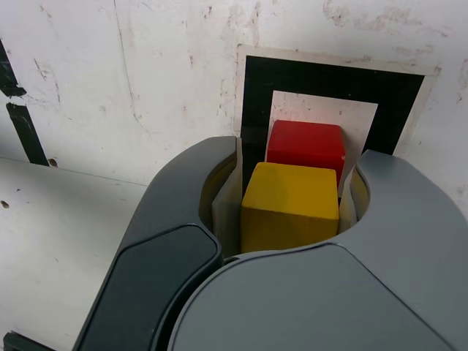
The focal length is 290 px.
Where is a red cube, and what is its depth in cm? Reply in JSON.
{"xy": [297, 142], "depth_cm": 15.6}
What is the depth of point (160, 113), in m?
0.197
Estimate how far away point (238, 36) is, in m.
0.159
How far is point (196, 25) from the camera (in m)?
0.161
